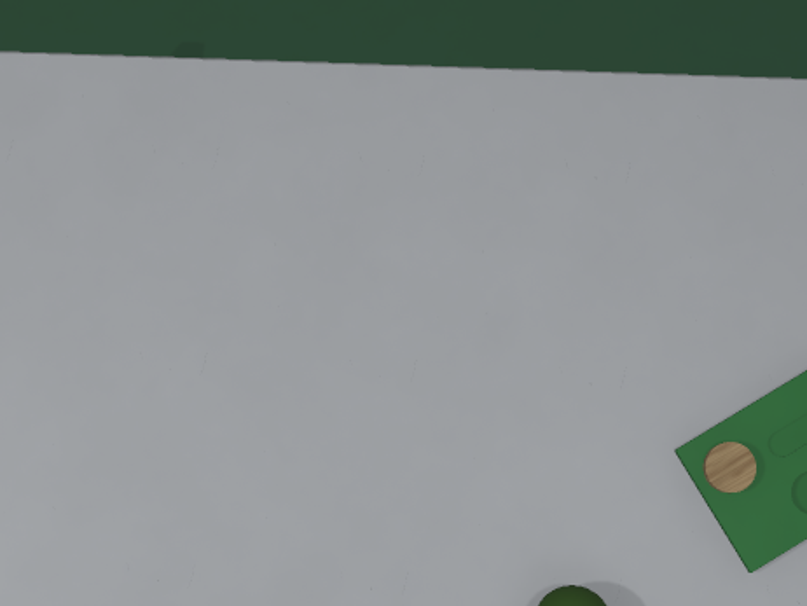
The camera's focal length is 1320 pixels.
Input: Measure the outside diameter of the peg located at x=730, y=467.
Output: roughly 4 cm
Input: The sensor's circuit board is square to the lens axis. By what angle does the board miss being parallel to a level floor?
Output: roughly 9°
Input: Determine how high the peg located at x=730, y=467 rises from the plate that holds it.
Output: roughly 1 cm
